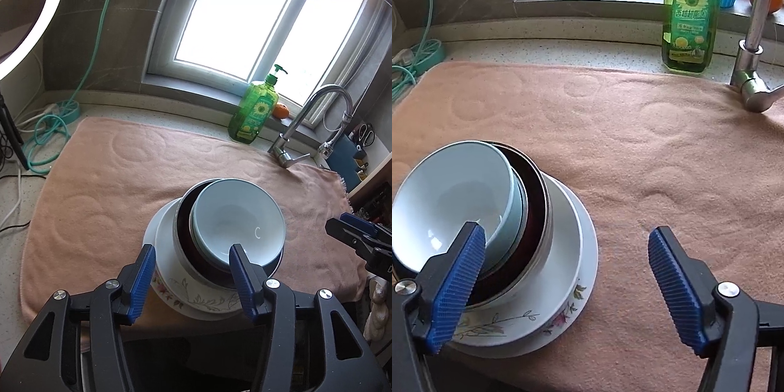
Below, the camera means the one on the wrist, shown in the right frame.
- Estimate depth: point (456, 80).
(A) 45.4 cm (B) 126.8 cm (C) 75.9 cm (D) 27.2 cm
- A
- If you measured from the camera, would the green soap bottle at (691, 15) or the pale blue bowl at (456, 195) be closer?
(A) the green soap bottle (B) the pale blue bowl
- B
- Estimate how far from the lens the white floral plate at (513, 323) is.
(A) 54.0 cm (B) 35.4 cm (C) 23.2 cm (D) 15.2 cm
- C
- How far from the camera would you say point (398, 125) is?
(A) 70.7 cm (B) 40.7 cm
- B
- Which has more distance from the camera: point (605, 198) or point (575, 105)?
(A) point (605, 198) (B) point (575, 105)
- B
